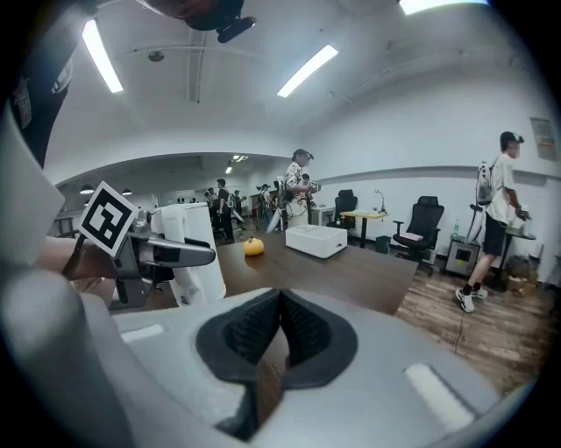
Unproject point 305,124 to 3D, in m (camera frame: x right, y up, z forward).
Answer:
(0.614, 2.767, 3.112)

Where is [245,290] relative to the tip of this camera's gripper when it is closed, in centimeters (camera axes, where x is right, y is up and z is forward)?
(-10.3, -14.3, 25.3)

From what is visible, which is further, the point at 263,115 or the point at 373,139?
the point at 263,115

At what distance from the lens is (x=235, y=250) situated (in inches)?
26.53

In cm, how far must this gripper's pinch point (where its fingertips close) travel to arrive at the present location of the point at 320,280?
32.9

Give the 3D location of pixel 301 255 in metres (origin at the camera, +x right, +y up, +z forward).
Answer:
(0.079, -0.137, 0.569)

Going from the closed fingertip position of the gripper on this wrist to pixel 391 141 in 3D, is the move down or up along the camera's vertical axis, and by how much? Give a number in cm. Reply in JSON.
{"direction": "up", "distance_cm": 147.0}

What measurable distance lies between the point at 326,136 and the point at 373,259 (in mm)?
3220

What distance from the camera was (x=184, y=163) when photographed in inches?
154.06

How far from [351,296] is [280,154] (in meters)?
3.430

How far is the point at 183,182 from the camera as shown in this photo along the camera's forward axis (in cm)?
403.2

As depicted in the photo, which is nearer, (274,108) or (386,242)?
(386,242)

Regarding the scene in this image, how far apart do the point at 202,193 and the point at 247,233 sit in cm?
239.2

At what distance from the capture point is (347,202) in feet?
8.312

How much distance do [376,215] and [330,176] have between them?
5.327 feet

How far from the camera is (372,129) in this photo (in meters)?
1.820

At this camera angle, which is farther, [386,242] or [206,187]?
[206,187]

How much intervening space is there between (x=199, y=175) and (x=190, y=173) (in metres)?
0.334

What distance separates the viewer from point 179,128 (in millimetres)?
1830

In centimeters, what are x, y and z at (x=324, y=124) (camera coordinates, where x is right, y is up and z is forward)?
(98.9, 239.2, 263.5)

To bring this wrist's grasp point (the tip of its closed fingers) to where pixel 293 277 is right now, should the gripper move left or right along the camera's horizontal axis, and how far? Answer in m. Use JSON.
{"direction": "right", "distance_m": 0.040}

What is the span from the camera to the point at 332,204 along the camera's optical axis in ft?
10.197

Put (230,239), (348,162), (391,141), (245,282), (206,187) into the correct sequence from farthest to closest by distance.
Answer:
(206,187) → (230,239) → (348,162) → (391,141) → (245,282)

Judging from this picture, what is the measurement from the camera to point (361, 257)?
1.625 ft

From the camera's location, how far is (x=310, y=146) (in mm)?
3163

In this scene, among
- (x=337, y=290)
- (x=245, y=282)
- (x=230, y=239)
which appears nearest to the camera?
(x=337, y=290)

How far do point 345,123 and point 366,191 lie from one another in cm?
149.6
